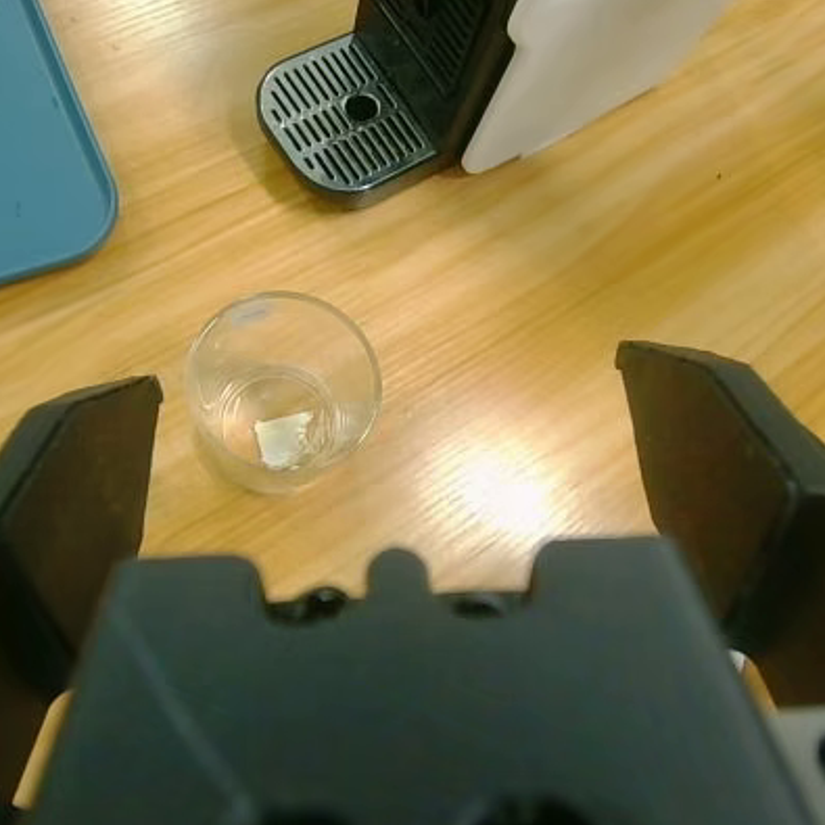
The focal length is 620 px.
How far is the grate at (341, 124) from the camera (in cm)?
33.4
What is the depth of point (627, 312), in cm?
37.0
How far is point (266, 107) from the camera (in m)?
0.318
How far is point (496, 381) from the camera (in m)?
0.341
